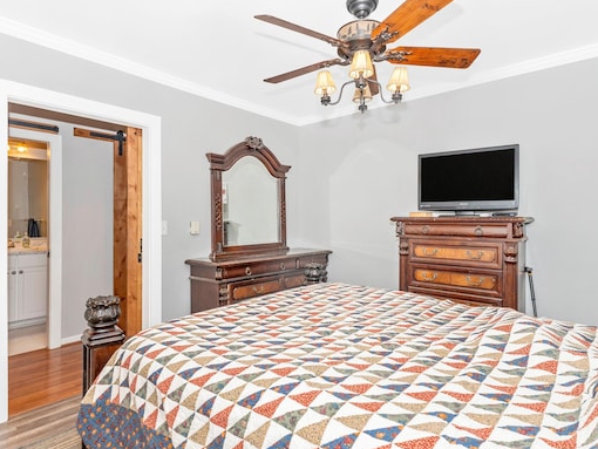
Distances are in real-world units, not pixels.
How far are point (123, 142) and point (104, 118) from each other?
87cm

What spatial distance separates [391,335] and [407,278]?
183 centimetres

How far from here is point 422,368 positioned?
46.7 inches

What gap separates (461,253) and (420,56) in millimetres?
1587

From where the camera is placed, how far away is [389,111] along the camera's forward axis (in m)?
3.97

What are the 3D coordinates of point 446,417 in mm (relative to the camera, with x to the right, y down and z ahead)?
(342, 451, 878)

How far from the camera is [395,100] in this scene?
2123mm

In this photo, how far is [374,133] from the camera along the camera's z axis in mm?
4094

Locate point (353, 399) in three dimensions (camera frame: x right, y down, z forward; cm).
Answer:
(14, 44, 96)

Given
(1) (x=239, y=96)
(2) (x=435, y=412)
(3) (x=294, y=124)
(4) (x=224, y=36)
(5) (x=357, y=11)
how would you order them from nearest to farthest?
1. (2) (x=435, y=412)
2. (5) (x=357, y=11)
3. (4) (x=224, y=36)
4. (1) (x=239, y=96)
5. (3) (x=294, y=124)

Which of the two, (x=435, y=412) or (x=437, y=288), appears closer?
(x=435, y=412)

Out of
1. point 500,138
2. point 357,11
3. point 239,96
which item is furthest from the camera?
point 239,96

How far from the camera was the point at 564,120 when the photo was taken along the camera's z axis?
302 centimetres

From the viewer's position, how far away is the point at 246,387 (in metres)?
1.04

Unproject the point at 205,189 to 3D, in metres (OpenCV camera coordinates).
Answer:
(-0.88, -0.33, 3.64)

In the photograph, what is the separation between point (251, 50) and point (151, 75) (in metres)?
0.91

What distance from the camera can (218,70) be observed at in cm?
328

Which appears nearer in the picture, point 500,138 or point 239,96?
point 500,138

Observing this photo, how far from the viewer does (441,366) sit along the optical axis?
1.20m

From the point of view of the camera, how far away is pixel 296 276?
3.98 metres

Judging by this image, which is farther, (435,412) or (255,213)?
(255,213)

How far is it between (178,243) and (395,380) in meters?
2.71

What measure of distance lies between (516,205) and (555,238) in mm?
383
